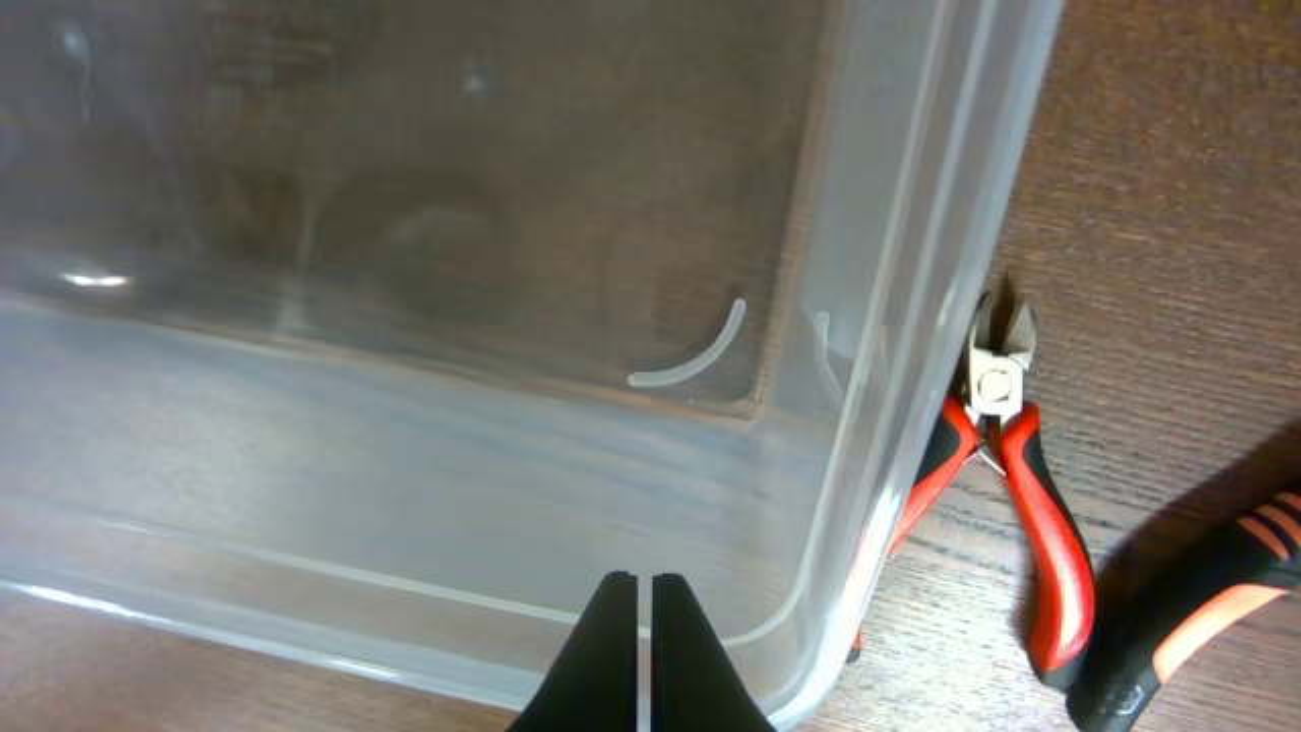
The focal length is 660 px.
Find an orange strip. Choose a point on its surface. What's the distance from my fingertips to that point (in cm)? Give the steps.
Where the fingertips would meet: pixel (643, 605), depth ≈ 9.5 cm
Orange strip: pixel (1241, 598), depth ≈ 15.7 cm
Ahead = object depth − fingertip depth = 15.7 − 9.5 = 6.2 cm
Right of the fingertips ≈ 14.3 cm
Down from the fingertips ≈ 2.2 cm
Total distance = √(ahead² + right² + down²) = √(6.2² + 14.3² + 2.2²) = 15.7 cm
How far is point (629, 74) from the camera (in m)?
0.17
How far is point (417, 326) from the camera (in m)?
0.20
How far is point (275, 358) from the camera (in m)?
0.21
